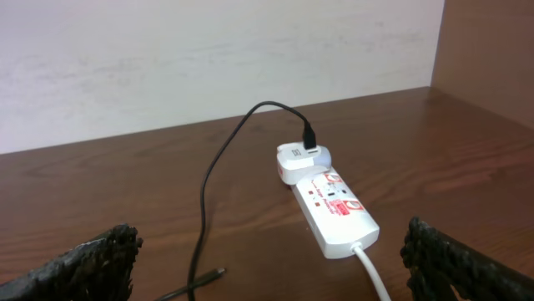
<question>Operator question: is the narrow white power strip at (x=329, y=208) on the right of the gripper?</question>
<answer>Yes.</answer>
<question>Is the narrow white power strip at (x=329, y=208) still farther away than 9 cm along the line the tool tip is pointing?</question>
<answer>Yes.</answer>
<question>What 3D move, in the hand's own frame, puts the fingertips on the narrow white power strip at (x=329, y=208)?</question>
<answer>7.2 cm right, 11.7 cm down, 17.9 cm forward.</answer>
